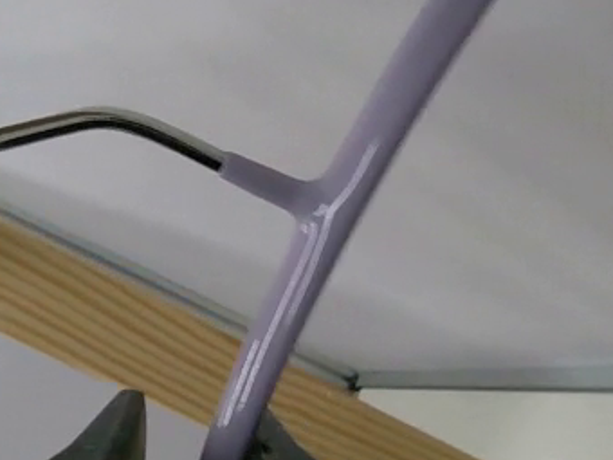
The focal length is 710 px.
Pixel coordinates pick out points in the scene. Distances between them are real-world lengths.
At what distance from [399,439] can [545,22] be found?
0.716 ft

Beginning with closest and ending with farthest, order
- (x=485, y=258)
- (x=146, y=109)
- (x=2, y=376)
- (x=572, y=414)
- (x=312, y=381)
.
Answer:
(x=312, y=381)
(x=146, y=109)
(x=485, y=258)
(x=572, y=414)
(x=2, y=376)

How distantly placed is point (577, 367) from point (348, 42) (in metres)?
0.449

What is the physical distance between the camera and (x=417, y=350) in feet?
2.725

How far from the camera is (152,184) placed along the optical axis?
64.8 cm

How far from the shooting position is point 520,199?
0.479 meters

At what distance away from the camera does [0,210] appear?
85.2cm

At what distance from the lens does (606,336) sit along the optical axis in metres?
0.614

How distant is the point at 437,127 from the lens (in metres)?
0.437

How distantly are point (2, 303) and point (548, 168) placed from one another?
12.43 inches

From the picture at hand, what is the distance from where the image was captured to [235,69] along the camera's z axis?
44.6cm

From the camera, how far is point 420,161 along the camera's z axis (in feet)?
1.561

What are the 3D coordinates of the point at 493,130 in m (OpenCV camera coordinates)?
(0.103, -0.055, 0.424)

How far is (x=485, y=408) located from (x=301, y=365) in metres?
0.326

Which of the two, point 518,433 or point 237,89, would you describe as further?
point 518,433

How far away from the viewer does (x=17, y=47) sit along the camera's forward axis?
0.499 metres

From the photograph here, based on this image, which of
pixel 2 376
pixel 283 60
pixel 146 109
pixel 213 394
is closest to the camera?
pixel 213 394

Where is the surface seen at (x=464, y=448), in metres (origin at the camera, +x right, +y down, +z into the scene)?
(0.167, 0.233, 0.762)

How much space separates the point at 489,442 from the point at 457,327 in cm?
12.9

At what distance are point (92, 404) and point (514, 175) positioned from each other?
0.635 m

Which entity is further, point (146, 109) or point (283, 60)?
point (146, 109)

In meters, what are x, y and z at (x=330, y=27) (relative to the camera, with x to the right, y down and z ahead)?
(0.011, -0.105, 0.388)

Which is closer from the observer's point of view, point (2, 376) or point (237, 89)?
point (237, 89)
